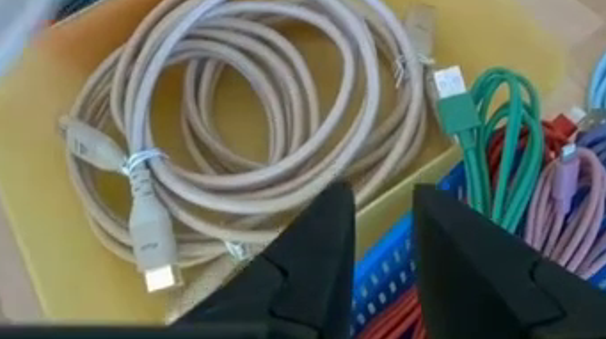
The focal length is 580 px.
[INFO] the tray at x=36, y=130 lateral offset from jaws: Left by 181 mm
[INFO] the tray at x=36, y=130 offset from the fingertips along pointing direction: 209 mm
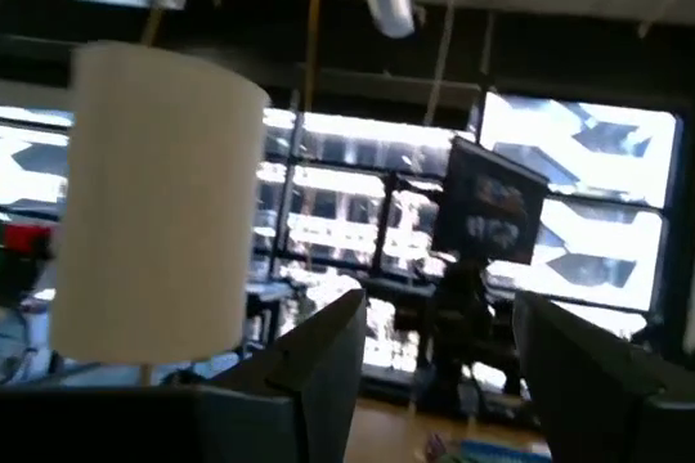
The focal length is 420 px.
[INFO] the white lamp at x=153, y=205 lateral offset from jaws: Left by 206 mm
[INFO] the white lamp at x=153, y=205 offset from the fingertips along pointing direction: 219 mm
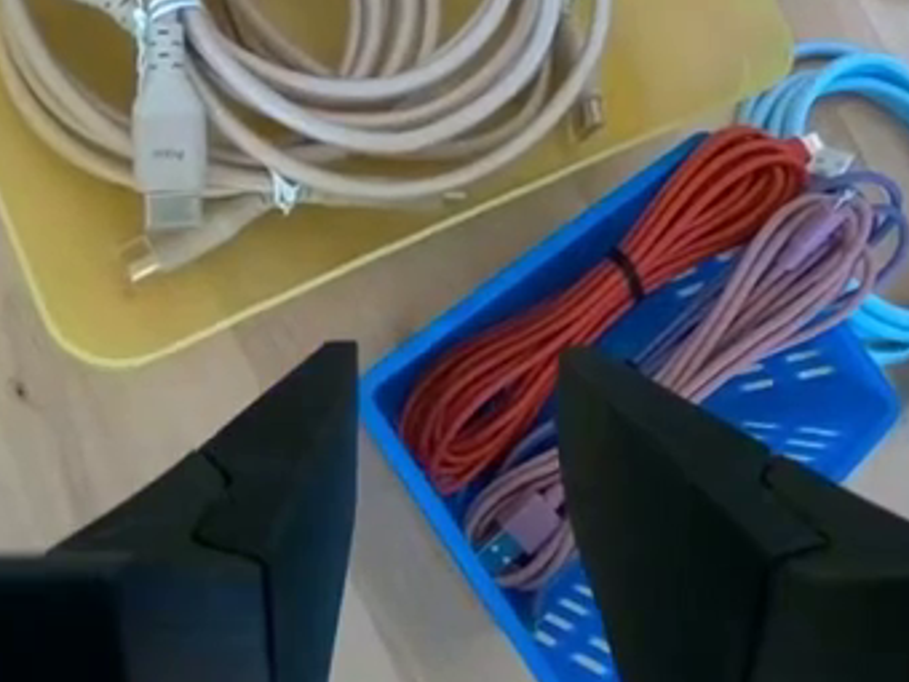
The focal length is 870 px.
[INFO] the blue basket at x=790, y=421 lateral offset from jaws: Right by 130 mm
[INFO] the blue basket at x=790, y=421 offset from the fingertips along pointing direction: 164 mm
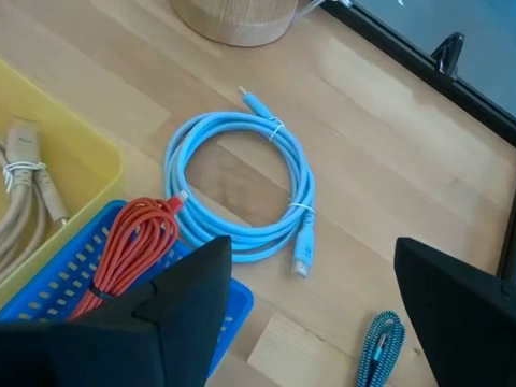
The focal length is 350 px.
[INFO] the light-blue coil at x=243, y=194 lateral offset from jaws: Left by 48 mm
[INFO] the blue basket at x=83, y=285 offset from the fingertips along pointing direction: 86 mm
